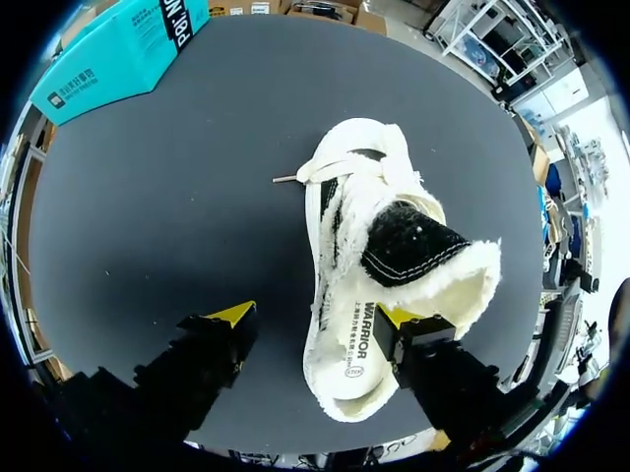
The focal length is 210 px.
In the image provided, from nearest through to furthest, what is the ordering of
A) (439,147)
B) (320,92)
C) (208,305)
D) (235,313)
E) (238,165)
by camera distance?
(235,313) → (208,305) → (238,165) → (320,92) → (439,147)

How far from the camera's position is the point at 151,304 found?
0.14 meters

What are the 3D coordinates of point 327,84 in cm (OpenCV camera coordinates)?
(1.3, -17.8, 20.8)

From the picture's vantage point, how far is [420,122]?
0.746 feet

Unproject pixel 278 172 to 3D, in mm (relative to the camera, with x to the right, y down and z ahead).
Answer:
(-35, -53, 182)

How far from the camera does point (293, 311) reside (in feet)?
0.56

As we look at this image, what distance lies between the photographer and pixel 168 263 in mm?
153

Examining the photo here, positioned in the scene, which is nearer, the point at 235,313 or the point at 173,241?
the point at 235,313

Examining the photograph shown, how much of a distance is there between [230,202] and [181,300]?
10.1cm

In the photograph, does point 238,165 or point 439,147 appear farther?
point 439,147

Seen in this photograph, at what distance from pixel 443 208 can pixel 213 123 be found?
273mm

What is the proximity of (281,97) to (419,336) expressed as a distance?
0.786 feet

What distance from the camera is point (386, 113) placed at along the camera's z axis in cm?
21.7

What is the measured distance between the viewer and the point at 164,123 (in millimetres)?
166

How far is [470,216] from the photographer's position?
0.728ft

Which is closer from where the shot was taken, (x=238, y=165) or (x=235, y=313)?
(x=235, y=313)

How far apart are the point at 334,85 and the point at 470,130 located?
245mm

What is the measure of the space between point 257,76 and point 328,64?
0.319 ft

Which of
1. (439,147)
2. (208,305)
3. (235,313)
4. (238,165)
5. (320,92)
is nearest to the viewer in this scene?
(235,313)

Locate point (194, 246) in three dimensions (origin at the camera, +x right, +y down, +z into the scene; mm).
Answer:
(-107, 14, 160)

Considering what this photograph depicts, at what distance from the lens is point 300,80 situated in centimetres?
20.2

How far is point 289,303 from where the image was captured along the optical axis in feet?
0.56
